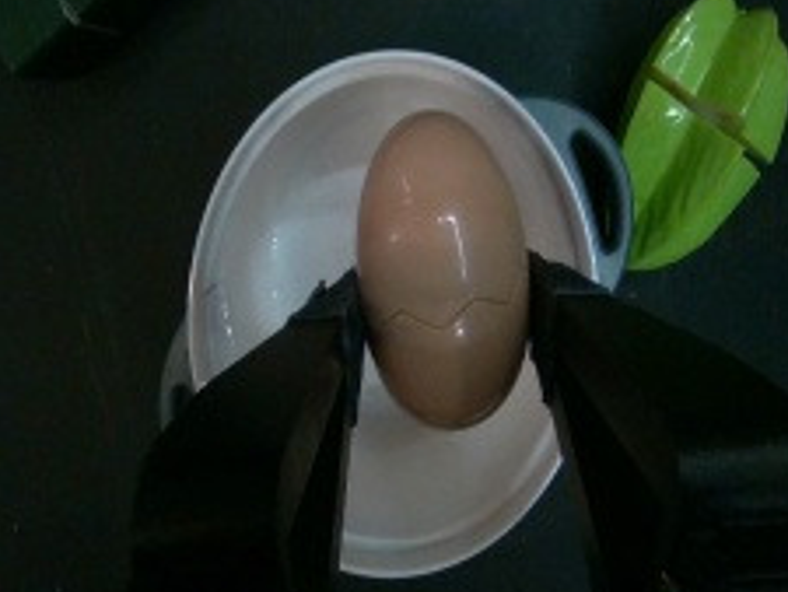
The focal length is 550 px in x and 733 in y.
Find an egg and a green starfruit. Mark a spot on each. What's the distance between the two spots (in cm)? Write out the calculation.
Egg: at (443, 264), depth: about 10.9 cm
Green starfruit: at (709, 106), depth: about 17.7 cm
Gap in the image plane: about 9.6 cm
Depth gap = 17.7 - 10.9 = 6.8 cm
Distance = sqrt(gap in the image plane^2 + depth gap^2) = sqrt(9.6^2 + 6.8^2) = 11.8 cm
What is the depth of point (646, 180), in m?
0.18
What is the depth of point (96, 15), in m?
0.16
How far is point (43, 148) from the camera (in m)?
0.19
